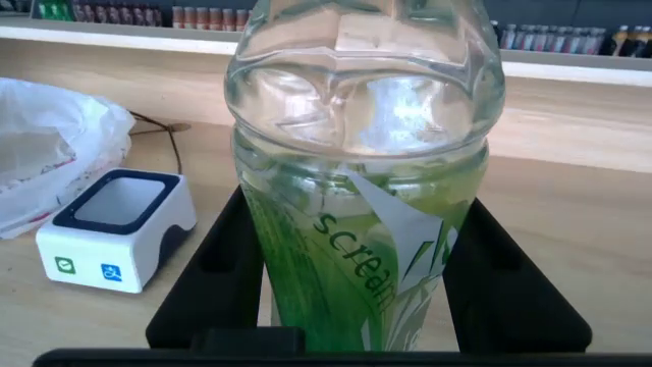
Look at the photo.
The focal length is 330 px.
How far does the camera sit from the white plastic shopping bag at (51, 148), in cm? 52.5cm
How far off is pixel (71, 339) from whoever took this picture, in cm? 26.6cm
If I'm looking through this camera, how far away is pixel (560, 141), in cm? 53.0cm
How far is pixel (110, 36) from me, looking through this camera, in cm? 52.9cm
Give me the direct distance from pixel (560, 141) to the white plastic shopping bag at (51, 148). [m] 0.803m
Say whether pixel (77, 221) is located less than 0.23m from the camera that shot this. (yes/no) No
